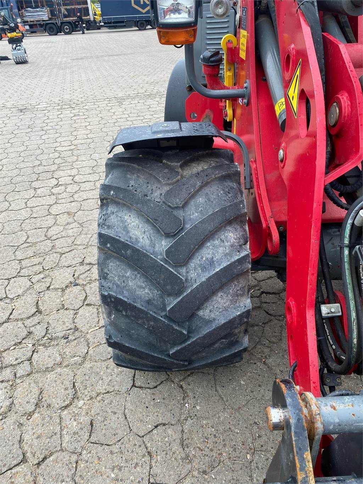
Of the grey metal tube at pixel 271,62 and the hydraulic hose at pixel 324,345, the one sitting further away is the grey metal tube.
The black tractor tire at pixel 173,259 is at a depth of 1.5 m.
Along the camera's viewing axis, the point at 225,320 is 1.6 m out.
